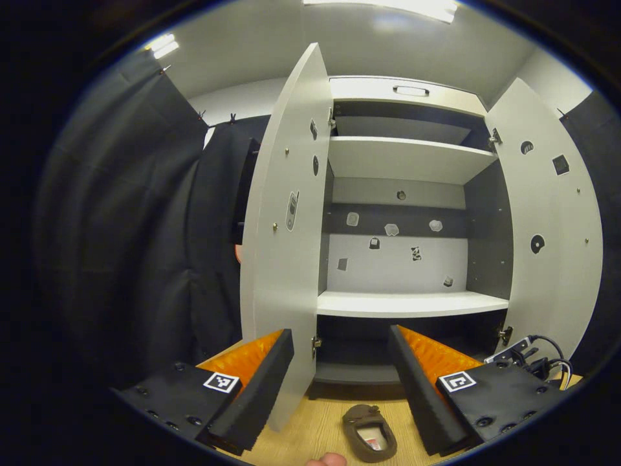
The distance from the cabinet @ x=409, y=303 to pixel x=395, y=276 is 22 cm.
The range from the camera to pixel x=185, y=243 is 90 cm.
Between the cabinet @ x=409, y=303 and pixel x=395, y=276, the one that lies farther from the camera is pixel x=395, y=276.
The distance between the lens and pixel x=477, y=331 is 44 cm.
The distance between the camera and pixel x=506, y=226 comes out to 39 cm.
Relative to the camera, pixel x=488, y=130 sits at a depth of 41 cm.
The direct distance between pixel x=488, y=130 and pixel x=178, y=187 works out to 135 cm.
From where the picture was taken, pixel x=178, y=187 is about 89 cm away.
